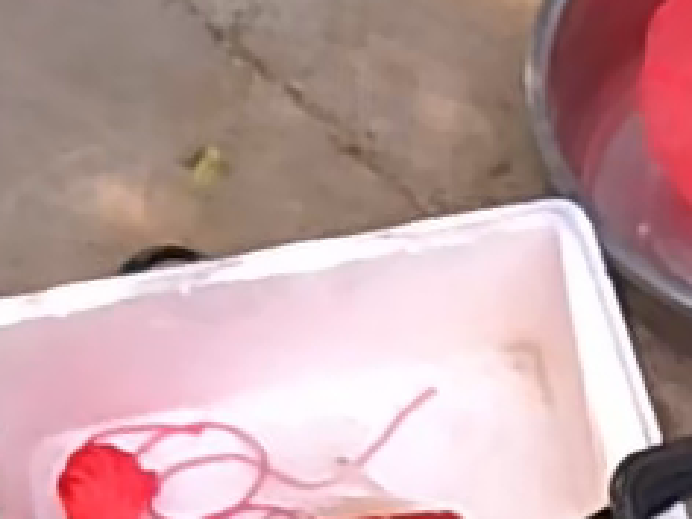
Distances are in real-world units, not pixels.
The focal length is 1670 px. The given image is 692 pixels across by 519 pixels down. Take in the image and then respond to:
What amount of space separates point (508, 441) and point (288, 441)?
0.412ft

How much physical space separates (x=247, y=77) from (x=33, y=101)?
0.451 ft

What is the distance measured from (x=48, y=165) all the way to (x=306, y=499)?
11.17 inches

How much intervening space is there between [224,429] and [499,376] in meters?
0.162

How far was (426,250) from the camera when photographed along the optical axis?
34.68 inches

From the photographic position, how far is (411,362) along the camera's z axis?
0.968 m

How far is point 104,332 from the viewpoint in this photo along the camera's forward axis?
85.8 cm

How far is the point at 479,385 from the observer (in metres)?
0.965

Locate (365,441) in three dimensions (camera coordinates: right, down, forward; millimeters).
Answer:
(11, 104, 953)

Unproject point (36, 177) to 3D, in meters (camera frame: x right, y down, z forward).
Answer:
(-0.193, -0.051, 1.064)

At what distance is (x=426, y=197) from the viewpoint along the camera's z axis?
106.0cm

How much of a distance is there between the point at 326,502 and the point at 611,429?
18.5cm

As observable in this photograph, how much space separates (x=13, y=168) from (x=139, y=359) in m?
0.246

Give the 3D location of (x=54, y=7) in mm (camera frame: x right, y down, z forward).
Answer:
(-192, -166, 1129)

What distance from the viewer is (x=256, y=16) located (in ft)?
3.722

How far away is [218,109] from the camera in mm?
1090

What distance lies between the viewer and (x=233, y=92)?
3.603ft

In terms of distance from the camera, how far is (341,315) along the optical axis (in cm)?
89.0
